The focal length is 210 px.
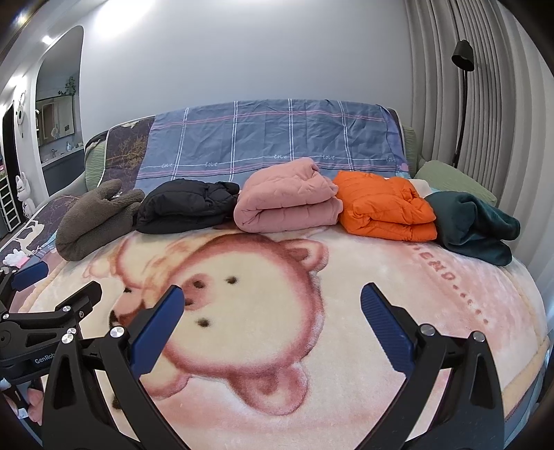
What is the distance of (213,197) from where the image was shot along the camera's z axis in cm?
47.5

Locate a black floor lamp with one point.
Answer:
(463, 56)

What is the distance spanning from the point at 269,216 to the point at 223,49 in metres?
1.312

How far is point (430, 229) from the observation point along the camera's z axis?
371mm

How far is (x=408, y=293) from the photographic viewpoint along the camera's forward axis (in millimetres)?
269

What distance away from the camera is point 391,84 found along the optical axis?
1108mm

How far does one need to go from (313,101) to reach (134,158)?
1158 millimetres

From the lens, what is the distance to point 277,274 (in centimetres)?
33.9

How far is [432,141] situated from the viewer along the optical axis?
3.551 ft

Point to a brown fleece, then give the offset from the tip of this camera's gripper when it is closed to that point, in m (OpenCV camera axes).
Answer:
(94, 218), offset (-0.444, -0.054, 0.258)

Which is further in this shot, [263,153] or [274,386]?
[263,153]

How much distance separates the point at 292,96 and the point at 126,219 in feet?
3.871

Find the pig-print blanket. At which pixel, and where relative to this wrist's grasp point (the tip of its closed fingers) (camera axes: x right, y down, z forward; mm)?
(346, 363), offset (82, 122, 68)

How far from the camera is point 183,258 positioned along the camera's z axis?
1.246 feet

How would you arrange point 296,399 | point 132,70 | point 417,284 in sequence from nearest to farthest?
point 296,399 → point 417,284 → point 132,70

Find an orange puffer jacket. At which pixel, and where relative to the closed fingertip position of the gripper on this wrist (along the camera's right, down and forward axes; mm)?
(384,208), offset (221, -71, 258)

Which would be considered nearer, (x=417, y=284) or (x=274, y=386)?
(x=274, y=386)

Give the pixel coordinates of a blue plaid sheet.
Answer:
(270, 135)

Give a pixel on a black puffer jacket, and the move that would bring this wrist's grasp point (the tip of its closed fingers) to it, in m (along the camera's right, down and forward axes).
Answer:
[187,204], offset (-0.192, -0.083, 0.315)

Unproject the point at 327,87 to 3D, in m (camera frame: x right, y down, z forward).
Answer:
(0.343, -0.889, 1.141)

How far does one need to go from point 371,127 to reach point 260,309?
119.6cm

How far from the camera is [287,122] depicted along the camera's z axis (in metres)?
1.085

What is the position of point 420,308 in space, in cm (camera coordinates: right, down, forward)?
(21.2, 12.0, 23.9)
